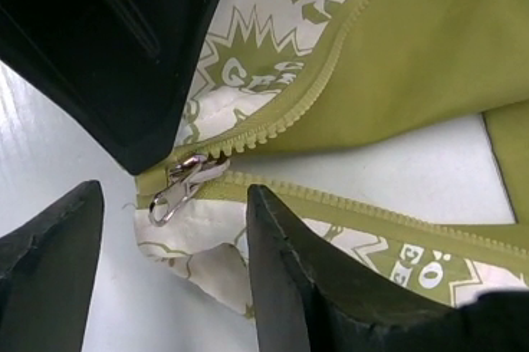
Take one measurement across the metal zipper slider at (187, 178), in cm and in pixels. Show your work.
True size ≈ 2.3 cm
Opposite edges: (149, 212), (210, 159)
Size in the image = sqrt((210 - 149)^2 + (212 - 159)^2) = 81 px
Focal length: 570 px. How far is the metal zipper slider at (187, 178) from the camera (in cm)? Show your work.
Distance from the camera = focal length * true size / size in the image = 570 * 2.3 / 81 = 16.2 cm
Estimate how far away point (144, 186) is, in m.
0.15
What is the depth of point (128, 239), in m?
0.24
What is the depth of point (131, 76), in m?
0.13
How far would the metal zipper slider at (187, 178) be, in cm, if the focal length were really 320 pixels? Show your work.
Distance from the camera = focal length * true size / size in the image = 320 * 2.3 / 81 = 9.1 cm
